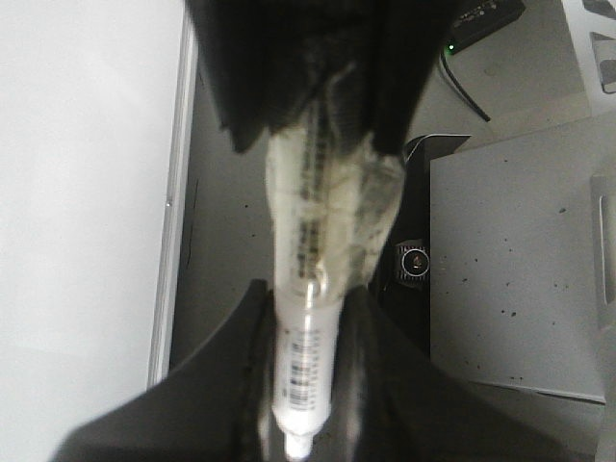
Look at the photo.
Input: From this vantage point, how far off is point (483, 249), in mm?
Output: 664 mm, roughly.
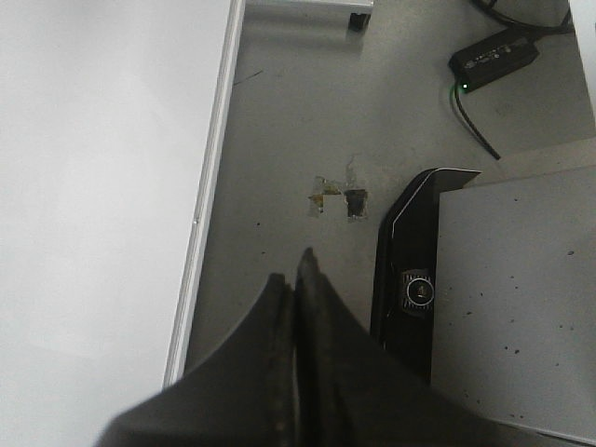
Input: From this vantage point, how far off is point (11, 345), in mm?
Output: 270 mm, roughly.
